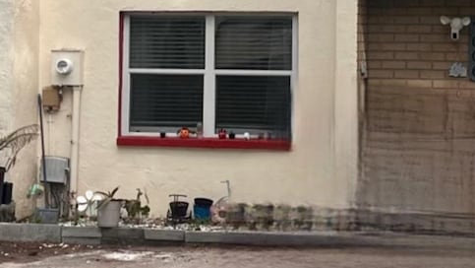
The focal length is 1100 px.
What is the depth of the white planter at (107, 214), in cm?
1100.0
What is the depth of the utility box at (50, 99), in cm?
1183.6
